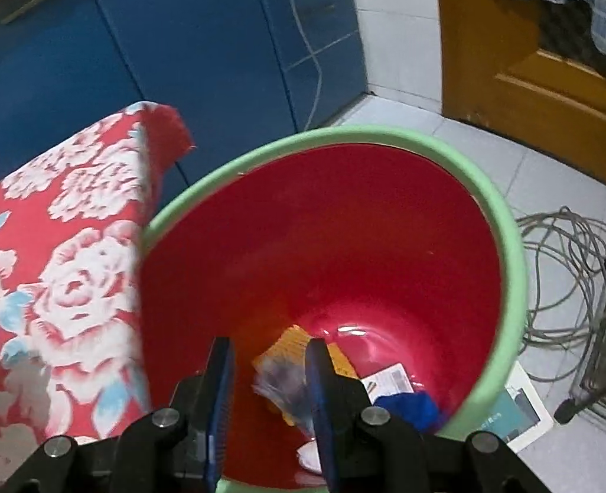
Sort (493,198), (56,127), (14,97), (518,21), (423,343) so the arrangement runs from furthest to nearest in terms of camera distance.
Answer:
(518,21), (56,127), (14,97), (423,343), (493,198)

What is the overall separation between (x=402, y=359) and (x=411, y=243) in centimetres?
15.4

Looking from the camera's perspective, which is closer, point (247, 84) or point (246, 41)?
point (246, 41)

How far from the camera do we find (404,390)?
1.128 feet

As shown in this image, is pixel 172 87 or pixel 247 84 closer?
pixel 172 87

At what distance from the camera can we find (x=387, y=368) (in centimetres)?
36.3

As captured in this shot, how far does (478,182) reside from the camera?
0.587ft

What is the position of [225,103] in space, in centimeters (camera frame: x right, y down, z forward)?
(-18.3, -35.3, 82.7)

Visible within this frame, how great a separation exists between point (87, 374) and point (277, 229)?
202 mm

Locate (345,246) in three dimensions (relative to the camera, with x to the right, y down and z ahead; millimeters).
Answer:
(39, 0, 331)

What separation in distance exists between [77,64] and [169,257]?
1.761 ft

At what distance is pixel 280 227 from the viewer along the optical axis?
1.030 ft

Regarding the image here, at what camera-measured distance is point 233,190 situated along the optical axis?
279mm

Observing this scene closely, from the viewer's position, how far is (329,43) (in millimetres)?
991

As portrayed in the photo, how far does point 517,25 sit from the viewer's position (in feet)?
2.285

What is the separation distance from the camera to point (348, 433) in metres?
0.074

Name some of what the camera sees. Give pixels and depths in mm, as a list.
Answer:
- bin (506, 243): 156 mm
